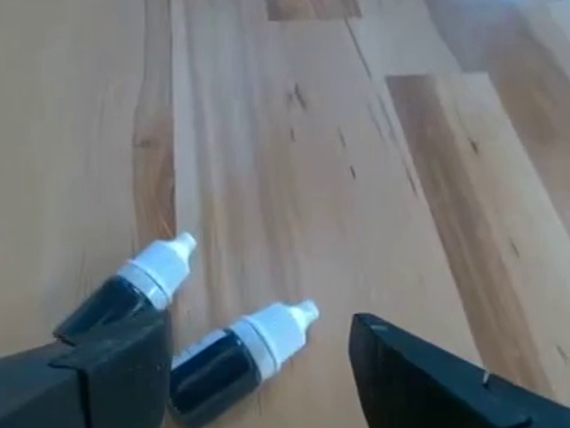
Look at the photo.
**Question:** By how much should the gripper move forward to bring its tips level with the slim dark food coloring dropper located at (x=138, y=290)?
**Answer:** Around 2.7 cm.

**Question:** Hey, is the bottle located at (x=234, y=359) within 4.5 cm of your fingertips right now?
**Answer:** Yes.

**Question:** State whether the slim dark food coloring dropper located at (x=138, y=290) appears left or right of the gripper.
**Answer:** Left.

